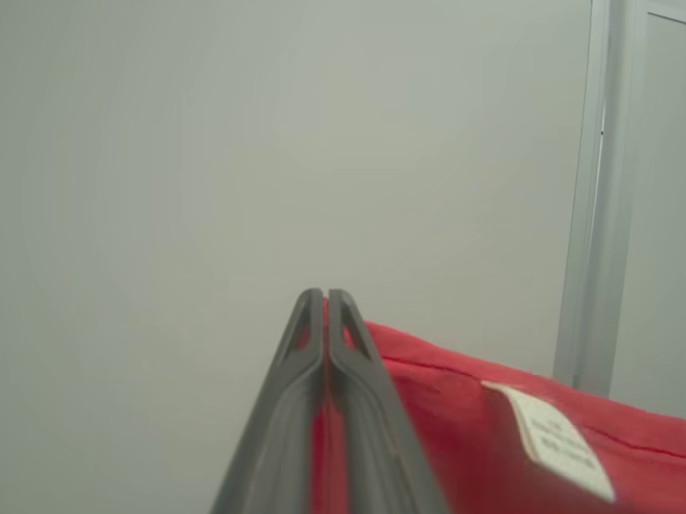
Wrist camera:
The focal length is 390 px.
viewer distance to the spot at pixel 186,150: 38.7 cm
depth reading for the spot at pixel 257,48: 39.7 cm
depth at the spot at pixel 451,270: 41.8 cm
viewer distance to the spot at pixel 265,321: 38.9 cm
the spot at pixel 141,453 distance from lens: 36.1 cm
the spot at pixel 260,214 depth estimate: 39.6 cm
the spot at pixel 448,78 z-depth: 42.2 cm
